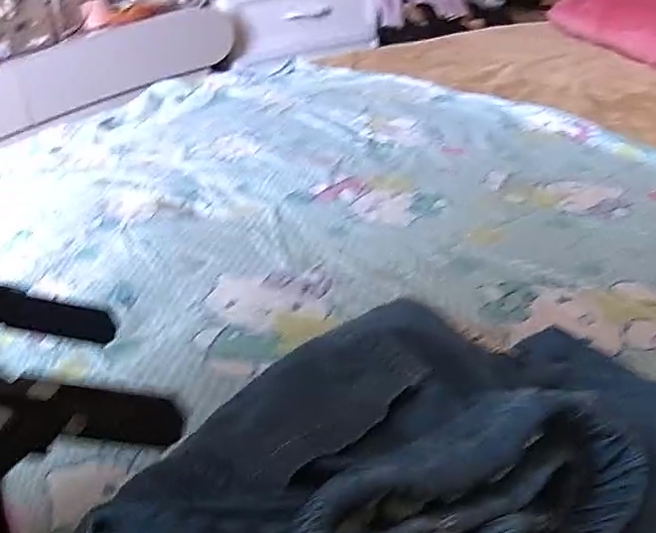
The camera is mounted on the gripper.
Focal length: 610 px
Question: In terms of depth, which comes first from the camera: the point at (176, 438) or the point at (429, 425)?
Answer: the point at (176, 438)

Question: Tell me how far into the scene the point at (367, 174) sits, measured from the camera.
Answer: 56.4 cm

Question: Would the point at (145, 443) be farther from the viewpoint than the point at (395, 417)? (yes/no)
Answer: no

